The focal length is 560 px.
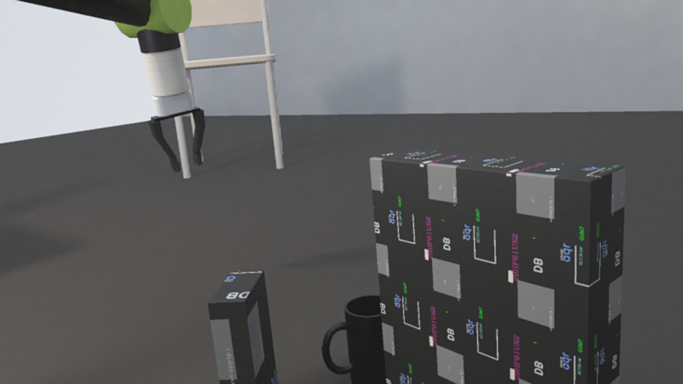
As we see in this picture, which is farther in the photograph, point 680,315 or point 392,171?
point 680,315

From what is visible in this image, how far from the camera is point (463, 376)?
49.6 cm

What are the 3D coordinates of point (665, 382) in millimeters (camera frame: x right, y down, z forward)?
(390, 229, 672)

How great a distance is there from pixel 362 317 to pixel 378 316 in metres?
0.020

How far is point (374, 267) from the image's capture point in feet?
3.690

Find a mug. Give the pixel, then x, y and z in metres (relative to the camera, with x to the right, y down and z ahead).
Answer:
[360, 341], at (0.023, 0.186, 0.691)

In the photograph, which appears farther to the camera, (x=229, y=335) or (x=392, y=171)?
(x=229, y=335)

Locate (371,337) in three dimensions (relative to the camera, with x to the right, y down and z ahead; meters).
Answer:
(0.037, 0.179, 0.685)

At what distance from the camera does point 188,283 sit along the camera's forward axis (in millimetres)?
1123

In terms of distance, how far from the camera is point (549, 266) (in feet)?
1.333

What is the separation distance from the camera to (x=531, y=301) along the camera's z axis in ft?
1.393

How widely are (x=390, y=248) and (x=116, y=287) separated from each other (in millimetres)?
801

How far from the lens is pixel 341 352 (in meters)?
0.807

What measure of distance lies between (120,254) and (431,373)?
3.374ft

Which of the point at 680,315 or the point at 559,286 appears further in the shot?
the point at 680,315

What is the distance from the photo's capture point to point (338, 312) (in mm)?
934

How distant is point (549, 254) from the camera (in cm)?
40.5

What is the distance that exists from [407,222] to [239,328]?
226 mm
